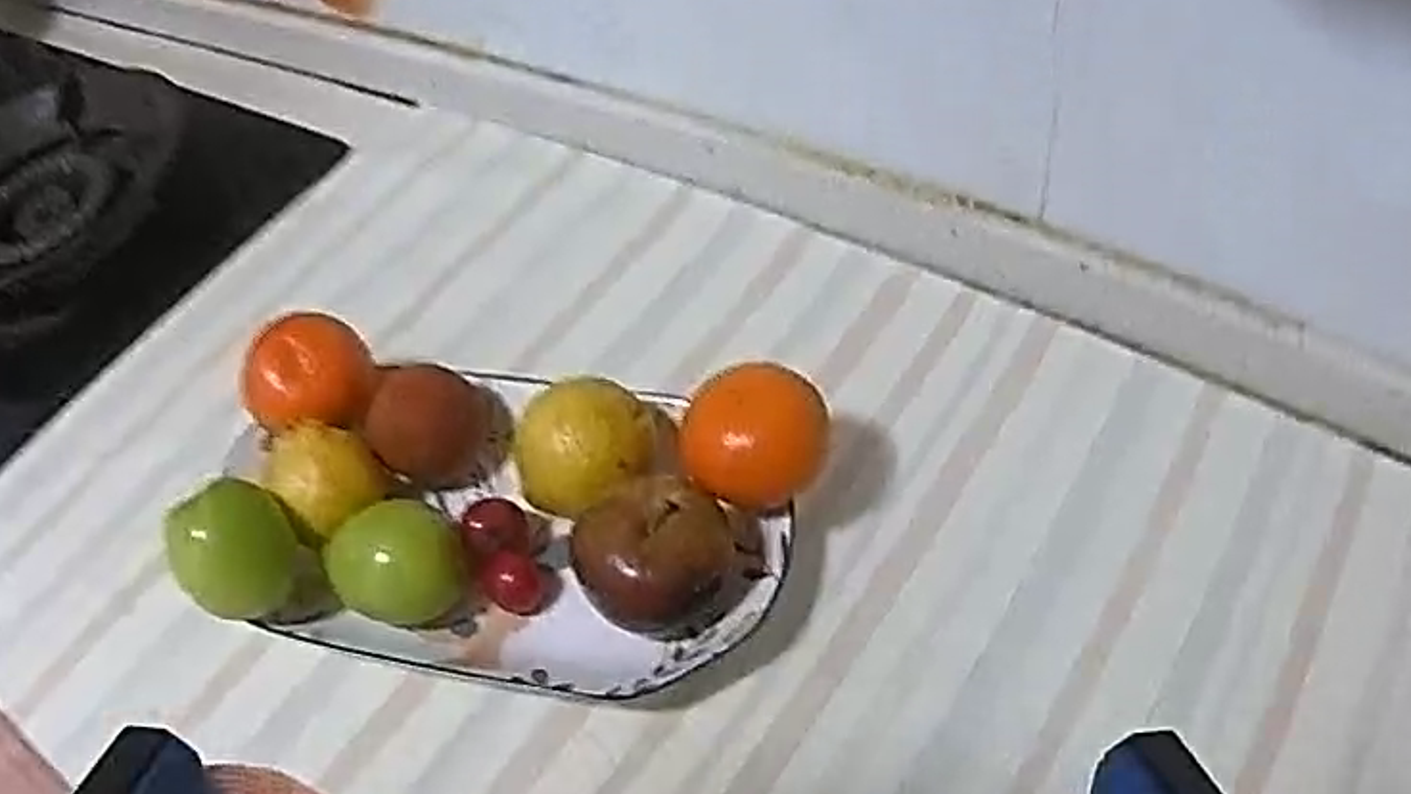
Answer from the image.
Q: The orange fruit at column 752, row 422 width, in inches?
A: Just about 2.3 in.
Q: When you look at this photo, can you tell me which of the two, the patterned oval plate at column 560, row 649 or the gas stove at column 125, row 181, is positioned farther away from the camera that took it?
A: The gas stove is more distant.
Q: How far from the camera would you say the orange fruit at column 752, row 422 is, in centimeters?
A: Roughly 47.4 cm from the viewpoint.
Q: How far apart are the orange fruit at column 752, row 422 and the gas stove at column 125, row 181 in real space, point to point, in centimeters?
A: It's about 51.2 cm.
